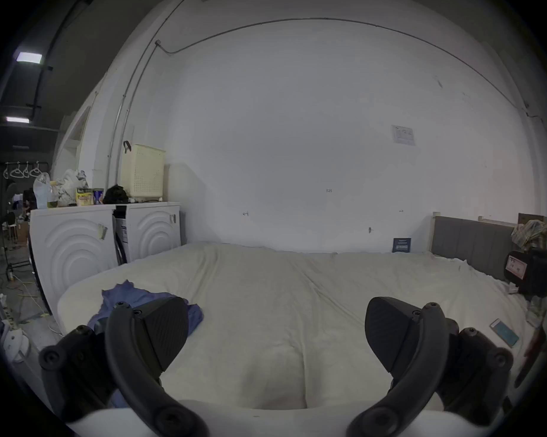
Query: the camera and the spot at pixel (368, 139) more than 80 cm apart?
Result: Yes.
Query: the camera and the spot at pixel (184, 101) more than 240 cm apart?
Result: No.
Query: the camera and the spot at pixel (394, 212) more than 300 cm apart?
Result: No.
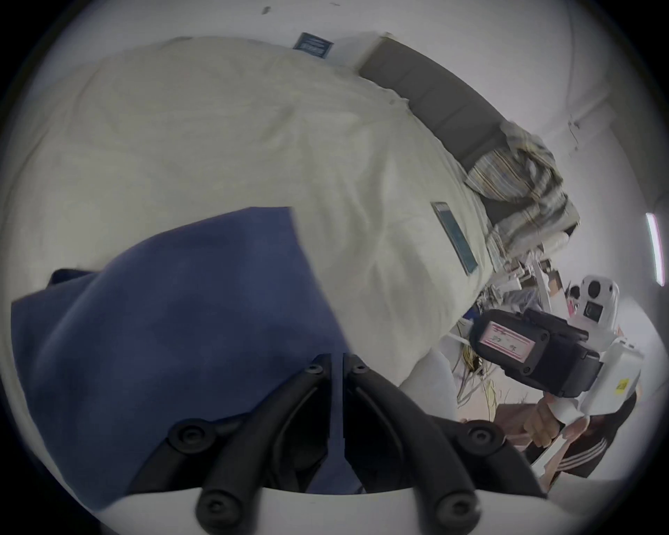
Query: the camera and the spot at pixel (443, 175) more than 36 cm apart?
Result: Yes.
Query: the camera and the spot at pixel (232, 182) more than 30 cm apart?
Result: No.
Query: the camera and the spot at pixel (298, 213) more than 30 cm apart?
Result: No.
